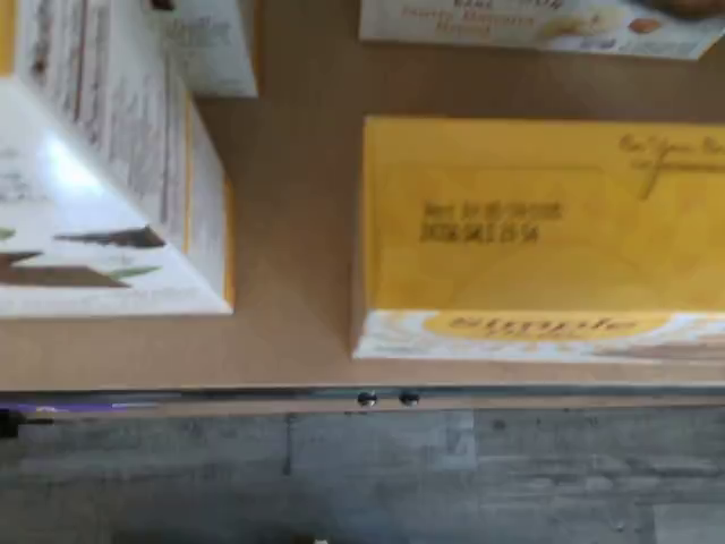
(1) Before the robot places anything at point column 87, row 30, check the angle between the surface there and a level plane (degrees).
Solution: About 86°
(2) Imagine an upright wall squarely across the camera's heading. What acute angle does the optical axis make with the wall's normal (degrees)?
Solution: About 78°
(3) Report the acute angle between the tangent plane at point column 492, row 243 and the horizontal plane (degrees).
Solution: About 7°
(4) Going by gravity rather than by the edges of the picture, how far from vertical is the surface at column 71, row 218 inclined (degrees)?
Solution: About 3°
